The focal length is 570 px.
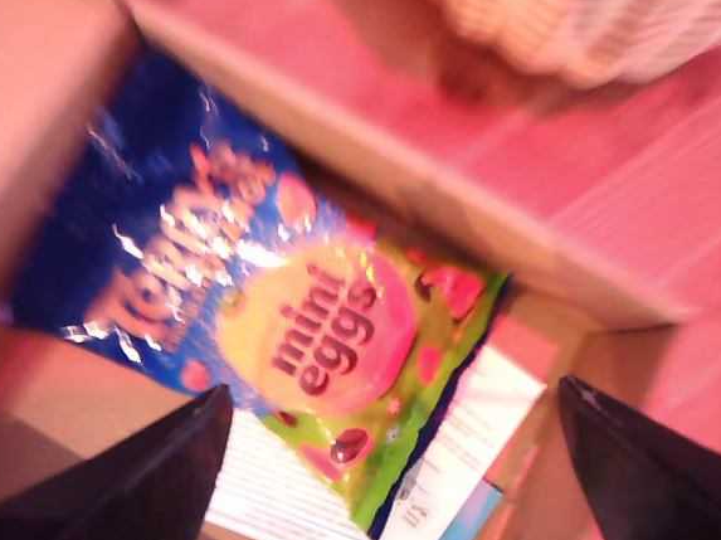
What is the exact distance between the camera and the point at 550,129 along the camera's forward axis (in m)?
0.255

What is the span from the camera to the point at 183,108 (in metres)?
0.207

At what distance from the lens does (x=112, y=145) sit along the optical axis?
0.203m

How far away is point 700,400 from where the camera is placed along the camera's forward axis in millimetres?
235

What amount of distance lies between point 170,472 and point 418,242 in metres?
0.161

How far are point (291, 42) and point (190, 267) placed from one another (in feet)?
0.380

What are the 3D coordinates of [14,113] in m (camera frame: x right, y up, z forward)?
(-0.108, 0.049, 0.182)

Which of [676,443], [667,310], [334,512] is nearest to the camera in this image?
[676,443]

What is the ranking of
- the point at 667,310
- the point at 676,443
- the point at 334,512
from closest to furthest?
the point at 676,443 < the point at 667,310 < the point at 334,512

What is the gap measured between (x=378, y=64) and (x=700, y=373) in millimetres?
193

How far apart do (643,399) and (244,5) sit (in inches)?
9.01

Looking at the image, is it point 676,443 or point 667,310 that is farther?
point 667,310

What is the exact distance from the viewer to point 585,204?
0.816ft

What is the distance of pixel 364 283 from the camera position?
0.683ft

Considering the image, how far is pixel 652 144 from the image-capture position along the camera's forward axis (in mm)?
254

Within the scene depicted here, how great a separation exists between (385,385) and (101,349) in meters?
0.111

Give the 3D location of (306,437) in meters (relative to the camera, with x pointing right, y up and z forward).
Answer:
(-0.020, -0.062, 0.210)

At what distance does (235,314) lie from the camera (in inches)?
8.40

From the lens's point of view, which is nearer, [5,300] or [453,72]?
[5,300]

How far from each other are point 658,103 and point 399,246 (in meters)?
0.142

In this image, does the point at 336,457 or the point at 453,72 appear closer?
the point at 336,457

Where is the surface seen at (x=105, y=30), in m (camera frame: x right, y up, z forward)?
(-0.082, 0.077, 0.187)

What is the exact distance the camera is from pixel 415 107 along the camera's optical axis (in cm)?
25.5
